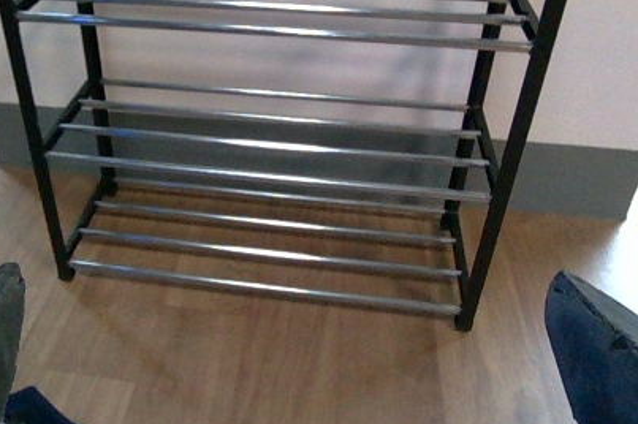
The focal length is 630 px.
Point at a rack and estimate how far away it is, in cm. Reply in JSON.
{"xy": [151, 192], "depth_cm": 95.2}
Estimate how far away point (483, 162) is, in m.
0.69
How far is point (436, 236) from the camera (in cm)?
82.3
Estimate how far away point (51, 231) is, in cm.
75.5
